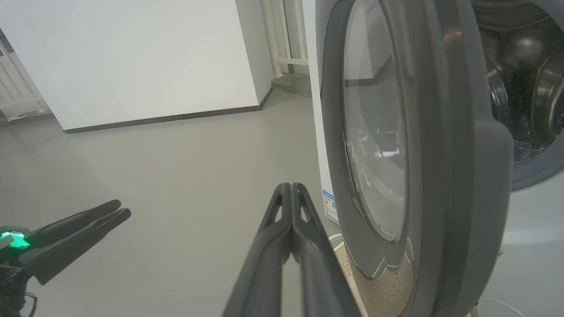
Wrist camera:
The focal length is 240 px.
(1) Which lies at a shorter distance from the camera: pixel x=493, y=289 or pixel x=524, y=217?
Solution: Pixel x=524, y=217
(2) i need the depth for pixel x=499, y=30
(Unit: centimetres)
Solution: 29 cm
(3) I need to know which of pixel x=524, y=288 and pixel x=554, y=176 is farther from the camera.
Solution: Pixel x=524, y=288
(4) Need depth of pixel x=546, y=280 from the camera. (Unit: centimetres)
Solution: 32 cm
(5) What is the true 3D distance from pixel x=499, y=30 to pixel x=493, y=289 in centimetres?
Solution: 41 cm
(6) how far between pixel x=524, y=288 and pixel x=524, y=217
(Unit: centimetres)
Solution: 13 cm
